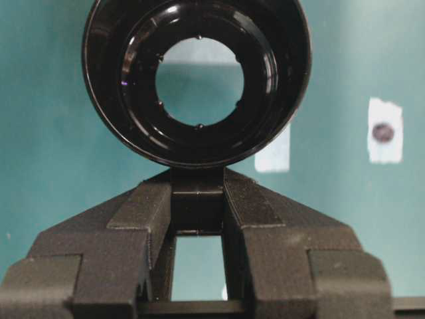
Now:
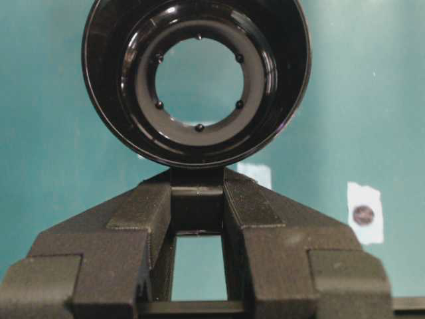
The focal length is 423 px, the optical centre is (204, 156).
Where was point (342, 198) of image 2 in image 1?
[363, 114]
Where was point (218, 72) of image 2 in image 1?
out of view
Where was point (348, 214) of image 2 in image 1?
[367, 131]
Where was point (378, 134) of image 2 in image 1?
[404, 51]
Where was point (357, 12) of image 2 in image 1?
out of view
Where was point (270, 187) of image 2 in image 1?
hidden
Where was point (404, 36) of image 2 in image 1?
out of view
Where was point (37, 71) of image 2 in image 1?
out of view
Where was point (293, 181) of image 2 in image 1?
[314, 94]
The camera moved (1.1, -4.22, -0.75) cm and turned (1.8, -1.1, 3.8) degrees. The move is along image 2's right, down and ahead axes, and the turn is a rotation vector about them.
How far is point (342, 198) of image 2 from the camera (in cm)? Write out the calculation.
In image 1: (363, 114)
Lens distortion: small
Without the rotation = (363, 114) rotated by (-1.8, 1.1, -3.8) degrees = (369, 116)
Disparity in y = 116 − 198 = -82 px
Pixels from centre = 116 − 156 = -40 px
Depth = (focal length × move down − pixels from centre × move ahead) ÷ disparity = (423 × (-4.22) − (-40) × (-0.75)) ÷ (-82) = (-1785.06 − 30) ÷ (-82) = -1815.06 ÷ (-82) = 22.1 cm
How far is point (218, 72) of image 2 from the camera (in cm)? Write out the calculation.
In image 1: out of view, so can't triangulate
Depth by eye ≈ 22.7 cm
